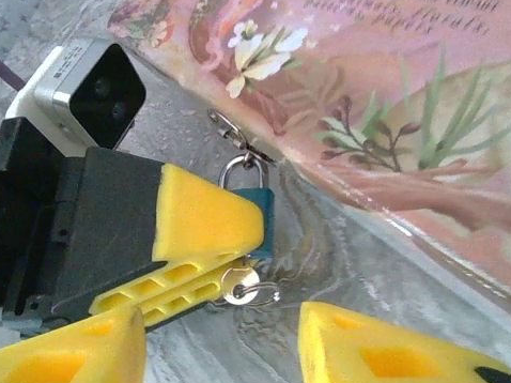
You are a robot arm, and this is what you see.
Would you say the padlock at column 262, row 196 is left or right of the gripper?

Right

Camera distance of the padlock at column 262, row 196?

6.0 inches

